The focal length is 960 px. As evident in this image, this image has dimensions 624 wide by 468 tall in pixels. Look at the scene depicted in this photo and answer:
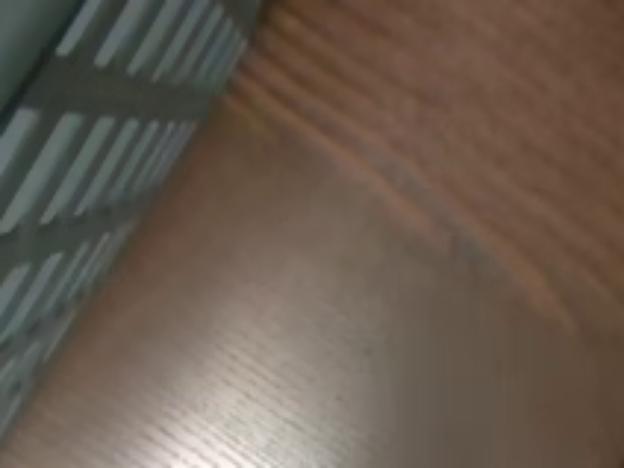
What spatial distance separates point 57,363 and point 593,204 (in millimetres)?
216

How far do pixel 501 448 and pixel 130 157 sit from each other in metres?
0.184

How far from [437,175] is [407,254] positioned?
0.032 meters

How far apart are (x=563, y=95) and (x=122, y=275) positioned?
18.2 cm

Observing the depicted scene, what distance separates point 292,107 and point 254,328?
8.5cm

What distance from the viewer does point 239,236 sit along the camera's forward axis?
1.237 feet

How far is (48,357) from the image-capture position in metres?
0.377

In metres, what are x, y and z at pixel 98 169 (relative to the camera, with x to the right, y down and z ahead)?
(-0.051, -0.015, 0.247)

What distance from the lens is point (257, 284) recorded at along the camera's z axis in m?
0.377

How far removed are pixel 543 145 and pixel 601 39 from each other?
0.045 m

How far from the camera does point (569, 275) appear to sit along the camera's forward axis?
1.181 feet

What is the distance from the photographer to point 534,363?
363mm

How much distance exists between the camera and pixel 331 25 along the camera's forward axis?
370mm

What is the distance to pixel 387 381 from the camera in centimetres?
37.1

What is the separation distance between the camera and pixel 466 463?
368 millimetres

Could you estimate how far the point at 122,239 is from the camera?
0.357 metres

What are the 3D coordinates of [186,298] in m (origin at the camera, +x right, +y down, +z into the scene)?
(-0.047, 0.026, 0.381)

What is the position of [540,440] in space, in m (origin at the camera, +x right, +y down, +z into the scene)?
(0.090, 0.081, 0.363)
